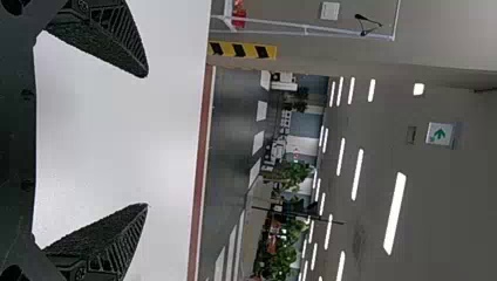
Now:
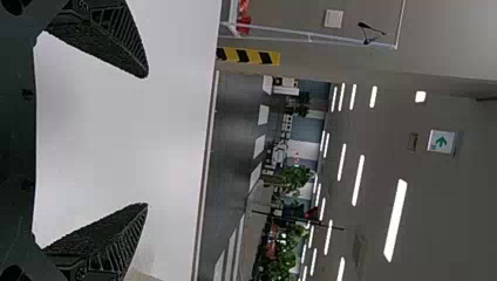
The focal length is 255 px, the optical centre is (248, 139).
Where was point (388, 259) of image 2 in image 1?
[388, 253]
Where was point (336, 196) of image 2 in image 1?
[336, 190]
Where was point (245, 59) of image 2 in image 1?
[241, 53]
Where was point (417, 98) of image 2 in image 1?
[415, 91]
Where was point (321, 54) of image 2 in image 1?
[318, 47]
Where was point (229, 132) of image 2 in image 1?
[227, 128]
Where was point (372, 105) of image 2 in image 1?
[370, 99]
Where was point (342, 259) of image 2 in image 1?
[343, 254]
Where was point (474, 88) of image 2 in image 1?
[472, 79]
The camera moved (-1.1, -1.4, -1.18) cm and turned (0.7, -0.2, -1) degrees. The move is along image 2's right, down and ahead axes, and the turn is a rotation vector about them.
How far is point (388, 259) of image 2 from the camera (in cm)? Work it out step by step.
Match in image 1: (388, 253)
Lens distortion: small
Without the rotation = (388, 253) rotated by (-0.7, 0.2, 1) degrees = (388, 259)
Shift in x = 388 − 388 = 0 px, too small to triangulate
Depth ≈ 377.8 cm
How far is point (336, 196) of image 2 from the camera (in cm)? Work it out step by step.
Match in image 1: (336, 190)
Lens distortion: small
Without the rotation = (336, 190) rotated by (-0.7, 0.2, 1) degrees = (336, 195)
Shift in y = 195 − 196 = -1 px, too small to triangulate
Depth ≈ 808.3 cm
